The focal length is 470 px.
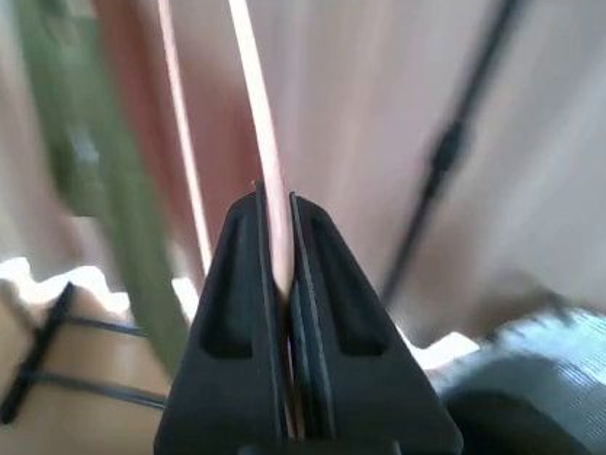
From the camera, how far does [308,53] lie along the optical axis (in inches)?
25.51

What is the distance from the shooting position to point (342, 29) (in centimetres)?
62.1

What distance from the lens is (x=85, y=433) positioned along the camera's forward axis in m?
0.98

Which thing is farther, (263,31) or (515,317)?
(515,317)

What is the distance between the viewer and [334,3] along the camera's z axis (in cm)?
59.4

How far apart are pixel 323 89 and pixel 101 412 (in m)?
0.85

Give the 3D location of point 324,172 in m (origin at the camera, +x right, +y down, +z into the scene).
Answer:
(0.034, -0.095, 0.822)

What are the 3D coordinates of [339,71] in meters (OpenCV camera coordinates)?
(0.049, -0.220, 0.671)

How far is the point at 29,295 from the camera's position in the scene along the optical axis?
3.707ft

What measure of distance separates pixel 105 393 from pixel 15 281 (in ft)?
1.33

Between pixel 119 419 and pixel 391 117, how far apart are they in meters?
0.86

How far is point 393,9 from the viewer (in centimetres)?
59.4

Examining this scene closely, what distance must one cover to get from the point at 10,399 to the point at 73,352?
16.9 centimetres

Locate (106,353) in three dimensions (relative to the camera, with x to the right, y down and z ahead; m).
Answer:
(-0.476, 0.308, 1.076)

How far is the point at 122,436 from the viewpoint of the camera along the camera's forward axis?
983mm

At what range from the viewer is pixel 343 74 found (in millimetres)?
675

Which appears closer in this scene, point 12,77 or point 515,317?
point 12,77

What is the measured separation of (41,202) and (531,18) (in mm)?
967

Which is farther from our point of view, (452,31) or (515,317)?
(515,317)

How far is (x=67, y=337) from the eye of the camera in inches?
42.83

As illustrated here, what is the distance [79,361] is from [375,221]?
765 mm
